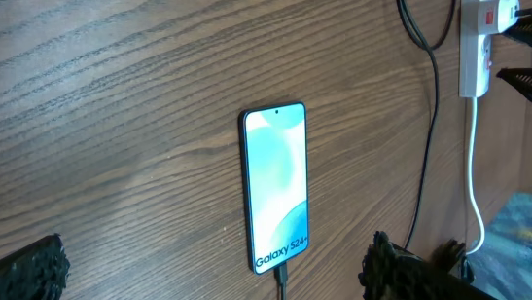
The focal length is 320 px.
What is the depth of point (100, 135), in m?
0.21
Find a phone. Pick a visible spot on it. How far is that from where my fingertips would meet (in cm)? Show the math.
Where the fingertips would meet: pixel (218, 254), depth ≈ 9.5 cm
Phone: pixel (273, 126), depth ≈ 28.3 cm
Forward = object depth − fingertip depth = 28.3 − 9.5 = 18.8 cm
Right of the fingertips ≈ 4.8 cm
Down from the fingertips ≈ -4.9 cm
Straight-line distance = √(forward² + right² + down²) = √(18.8² + 4.8² + (-4.9)²) = 20.0 cm
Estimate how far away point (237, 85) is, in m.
0.27
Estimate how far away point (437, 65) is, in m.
0.47
